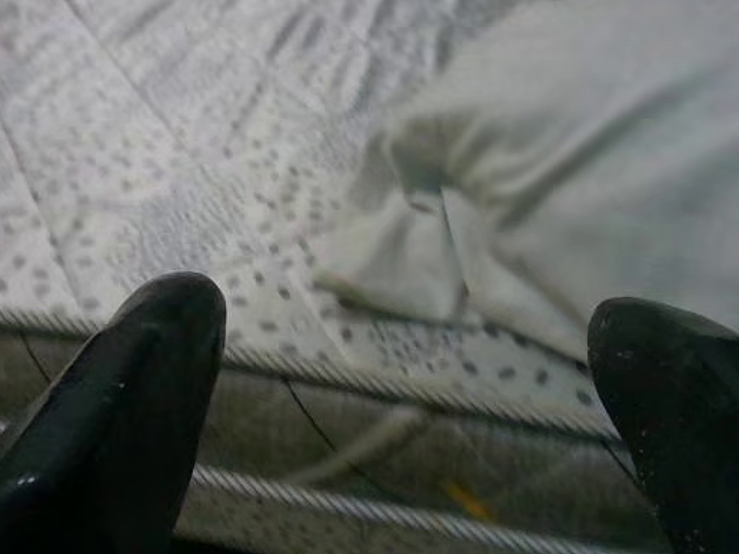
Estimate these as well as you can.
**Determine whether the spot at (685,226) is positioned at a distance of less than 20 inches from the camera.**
Yes

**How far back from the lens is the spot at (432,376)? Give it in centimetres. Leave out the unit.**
27.5

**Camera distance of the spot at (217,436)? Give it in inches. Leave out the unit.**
11.5

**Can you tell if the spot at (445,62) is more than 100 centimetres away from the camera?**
No

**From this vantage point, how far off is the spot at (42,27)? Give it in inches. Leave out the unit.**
21.4

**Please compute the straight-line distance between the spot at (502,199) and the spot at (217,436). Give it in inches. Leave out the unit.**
7.1

